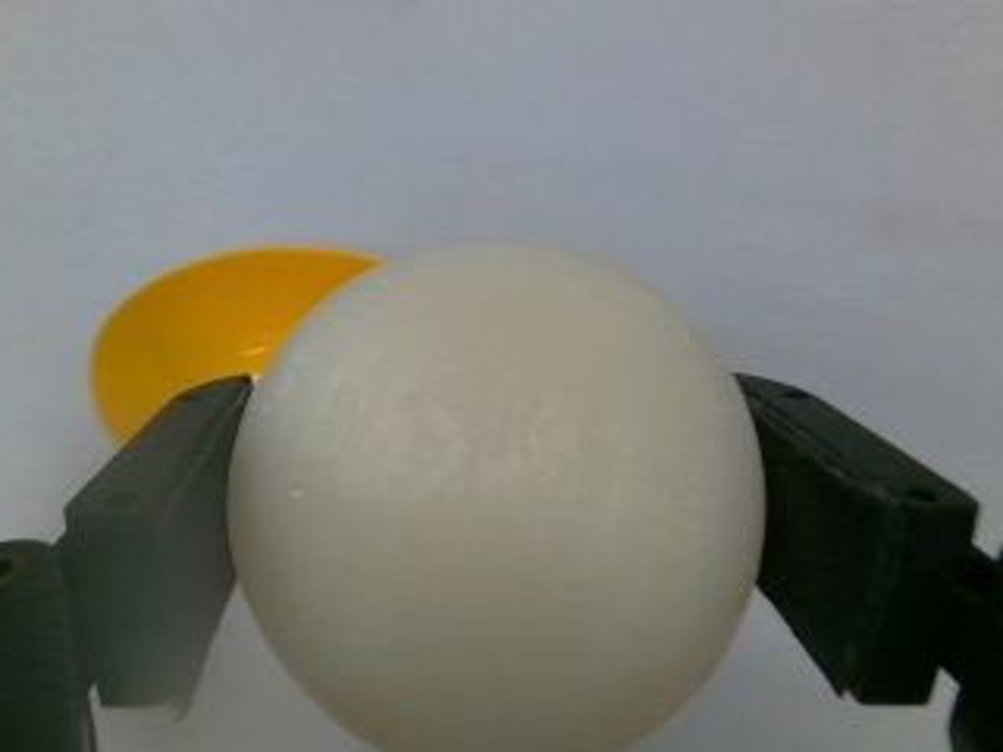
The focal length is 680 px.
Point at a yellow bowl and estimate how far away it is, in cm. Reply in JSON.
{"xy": [208, 336], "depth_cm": 19.3}
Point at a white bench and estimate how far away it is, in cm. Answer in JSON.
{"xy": [703, 142], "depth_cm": 24.4}
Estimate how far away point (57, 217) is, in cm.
28.5
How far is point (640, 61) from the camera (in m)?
0.27
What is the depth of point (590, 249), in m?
0.23
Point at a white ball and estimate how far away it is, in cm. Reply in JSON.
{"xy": [493, 496], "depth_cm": 7.1}
